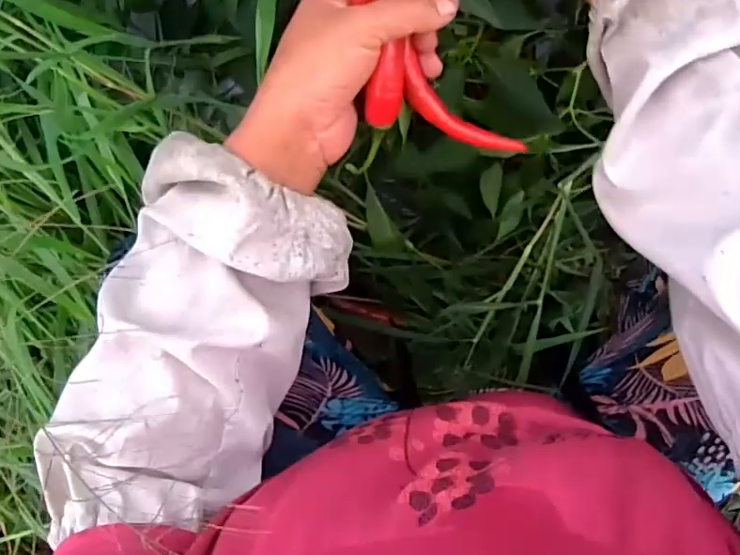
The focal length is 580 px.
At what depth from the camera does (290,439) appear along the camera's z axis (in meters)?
0.396

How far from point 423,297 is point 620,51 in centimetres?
38.6

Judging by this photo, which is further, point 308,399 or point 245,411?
point 308,399

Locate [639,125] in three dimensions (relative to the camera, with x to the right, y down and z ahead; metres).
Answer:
(0.147, -0.082, 0.284)

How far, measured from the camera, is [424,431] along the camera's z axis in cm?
35.4

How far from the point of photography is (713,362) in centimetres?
23.2

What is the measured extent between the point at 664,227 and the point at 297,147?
0.194m

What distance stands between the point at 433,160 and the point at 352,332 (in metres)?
0.185

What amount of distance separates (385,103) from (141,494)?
25.2cm

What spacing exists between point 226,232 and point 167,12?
1.542 ft

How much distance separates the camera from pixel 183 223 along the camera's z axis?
27.8 centimetres

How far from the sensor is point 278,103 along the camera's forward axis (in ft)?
0.902

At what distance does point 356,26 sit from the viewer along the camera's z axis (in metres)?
0.267

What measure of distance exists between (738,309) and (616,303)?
1.077 ft

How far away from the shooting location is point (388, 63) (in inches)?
11.99

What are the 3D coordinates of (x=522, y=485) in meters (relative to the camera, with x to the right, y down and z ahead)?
(0.073, 0.104, 0.265)

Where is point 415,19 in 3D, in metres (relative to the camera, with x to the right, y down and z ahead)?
(0.022, -0.134, 0.280)

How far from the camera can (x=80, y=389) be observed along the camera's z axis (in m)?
0.296

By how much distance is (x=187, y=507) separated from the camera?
0.284 m
